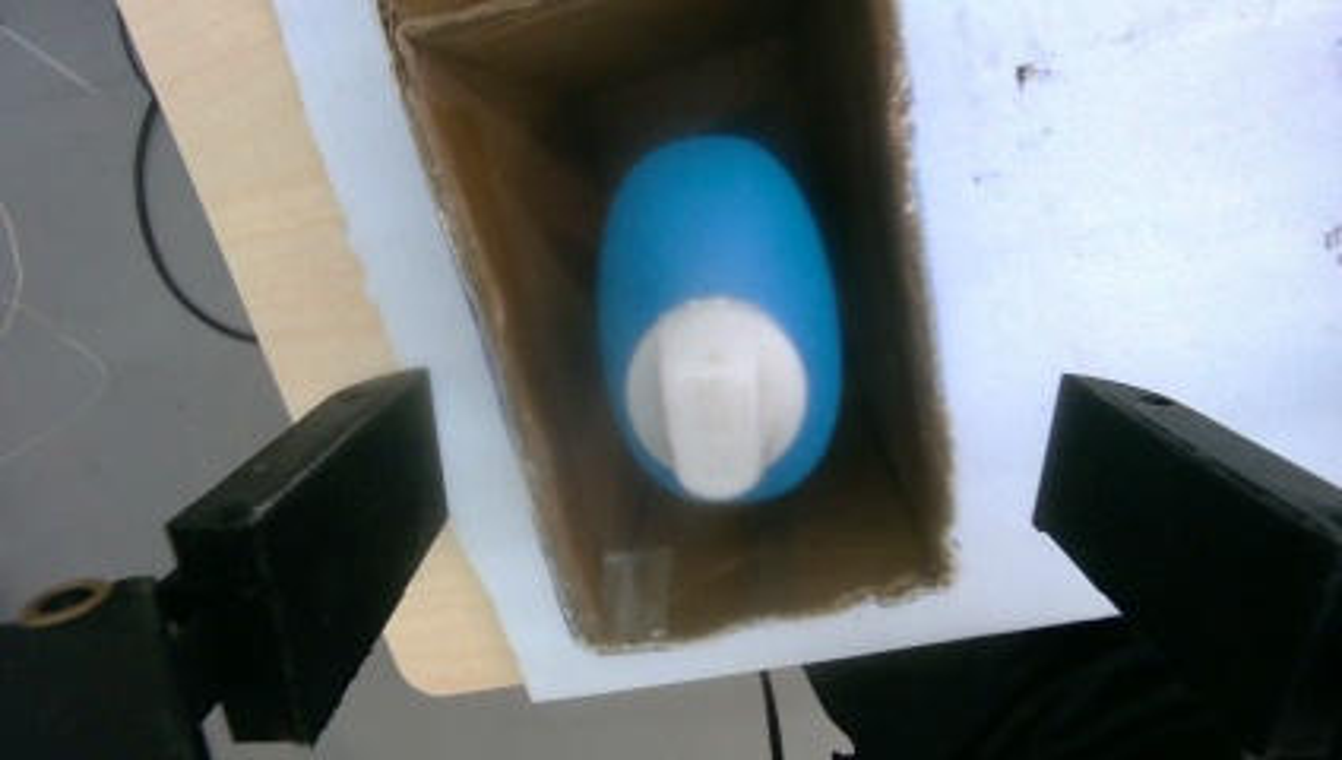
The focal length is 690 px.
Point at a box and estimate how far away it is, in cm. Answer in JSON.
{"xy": [523, 90], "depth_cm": 21.2}
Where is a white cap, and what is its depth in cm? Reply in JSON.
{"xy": [713, 381], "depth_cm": 12.9}
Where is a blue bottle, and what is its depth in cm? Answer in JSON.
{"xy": [713, 292], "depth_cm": 14.1}
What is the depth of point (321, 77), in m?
0.316
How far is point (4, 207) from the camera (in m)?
1.062
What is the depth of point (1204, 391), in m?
0.300
